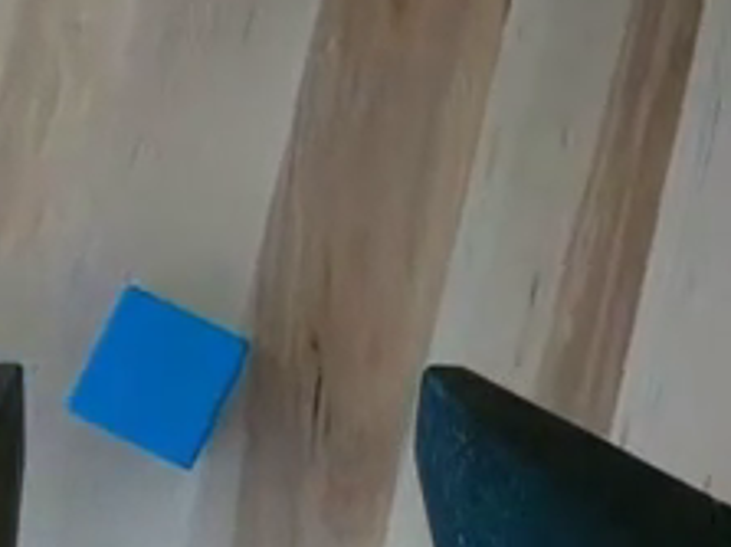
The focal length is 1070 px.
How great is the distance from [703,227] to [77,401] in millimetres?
152

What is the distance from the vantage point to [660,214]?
0.883ft

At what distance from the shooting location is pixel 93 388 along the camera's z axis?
222 mm

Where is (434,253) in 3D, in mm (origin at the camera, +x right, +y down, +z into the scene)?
(15, -5, 262)

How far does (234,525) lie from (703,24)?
16.4 cm

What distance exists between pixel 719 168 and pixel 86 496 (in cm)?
16.9

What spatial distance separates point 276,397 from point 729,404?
10.4cm

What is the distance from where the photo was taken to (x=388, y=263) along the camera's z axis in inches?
10.27

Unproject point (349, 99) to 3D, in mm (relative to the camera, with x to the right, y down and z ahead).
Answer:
(-5, -42, 262)

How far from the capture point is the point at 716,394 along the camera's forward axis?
0.880ft

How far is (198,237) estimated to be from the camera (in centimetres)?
25.6

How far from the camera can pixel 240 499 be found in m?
0.253

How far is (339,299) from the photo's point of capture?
0.850ft

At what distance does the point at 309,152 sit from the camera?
10.25 inches
